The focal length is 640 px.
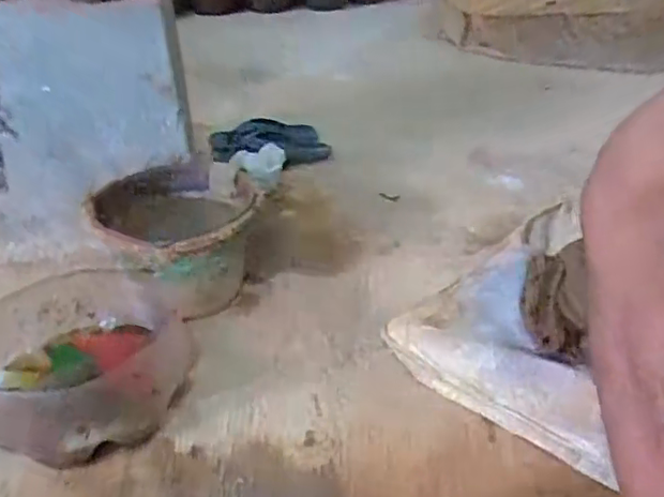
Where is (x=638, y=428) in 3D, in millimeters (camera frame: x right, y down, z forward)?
(193, 114, 404)

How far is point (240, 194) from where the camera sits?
3.360 feet

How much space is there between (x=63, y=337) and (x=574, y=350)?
0.67m

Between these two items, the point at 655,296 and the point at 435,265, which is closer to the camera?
the point at 655,296

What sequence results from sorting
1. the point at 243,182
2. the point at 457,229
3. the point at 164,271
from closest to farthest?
the point at 164,271 < the point at 243,182 < the point at 457,229

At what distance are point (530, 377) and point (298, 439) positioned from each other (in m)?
0.30

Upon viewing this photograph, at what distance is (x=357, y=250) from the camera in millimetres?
1101

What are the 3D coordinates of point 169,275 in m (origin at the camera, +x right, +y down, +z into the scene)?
(-0.225, 0.038, 0.889)

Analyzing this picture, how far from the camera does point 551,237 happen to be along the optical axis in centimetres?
114.3

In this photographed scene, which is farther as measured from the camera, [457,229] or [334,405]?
[457,229]

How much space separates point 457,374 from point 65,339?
20.47 inches

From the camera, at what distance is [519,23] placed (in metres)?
2.04

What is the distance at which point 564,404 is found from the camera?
2.498 feet

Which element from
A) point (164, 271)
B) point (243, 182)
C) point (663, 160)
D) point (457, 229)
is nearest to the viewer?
point (663, 160)

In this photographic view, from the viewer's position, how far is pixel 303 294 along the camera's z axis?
103.1 cm

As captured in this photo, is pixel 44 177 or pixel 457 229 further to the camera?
pixel 457 229

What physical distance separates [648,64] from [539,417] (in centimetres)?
158.6

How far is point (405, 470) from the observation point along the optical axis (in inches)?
27.97

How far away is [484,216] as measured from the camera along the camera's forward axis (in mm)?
1197

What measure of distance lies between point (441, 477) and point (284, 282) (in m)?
0.41

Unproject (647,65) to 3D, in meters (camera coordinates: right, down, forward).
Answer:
(0.959, -0.555, 1.949)

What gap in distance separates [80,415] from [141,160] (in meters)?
0.52

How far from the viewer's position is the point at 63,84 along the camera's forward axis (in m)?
0.97
